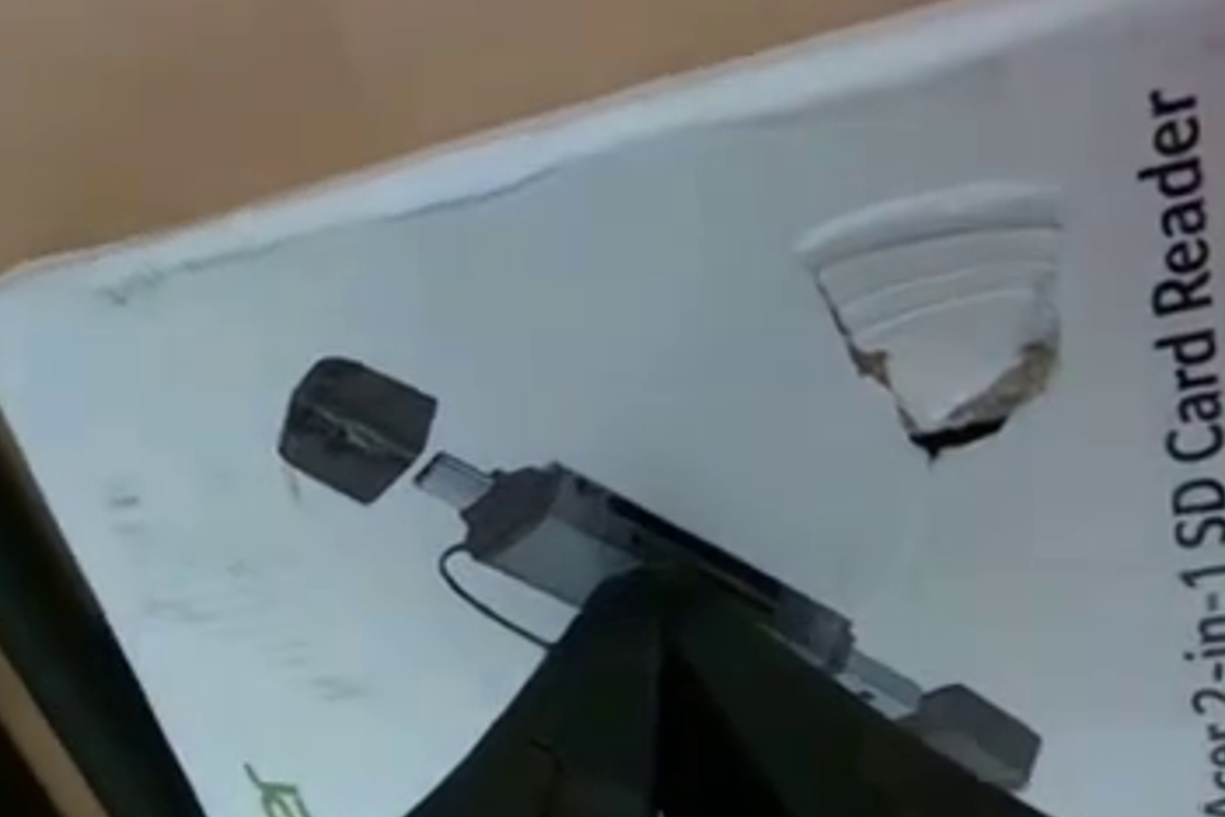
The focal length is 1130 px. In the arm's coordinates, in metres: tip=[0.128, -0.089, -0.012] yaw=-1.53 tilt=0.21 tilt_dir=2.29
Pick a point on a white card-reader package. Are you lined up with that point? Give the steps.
White card-reader package: pixel (811, 406)
Where the gripper would land: (647, 588)
Error right in the image ≈ 0.014 m
Error up in the image ≈ 0.021 m
Image right, in the arm's axes = (cos(yaw), sin(yaw)) = (cos(-1.53), sin(-1.53)) = (0.041, -0.999)
Image up, in the arm's axes = (-sin(yaw), cos(yaw)) = (0.999, 0.041)
Move = error right * image right + error up * image up = 0.014 * (0.041, -0.999) + 0.021 * (0.999, 0.041) = (0.022, -0.013) m
New position = tip + move = (0.128, -0.089) + (0.022, -0.013) = (0.150, -0.102) m
Distance to move = sqrt(0.022^2 + (-0.013)^2) = 0.026 m
Lined up (within 0.02 m)? 0.026 >= 0.02, so no
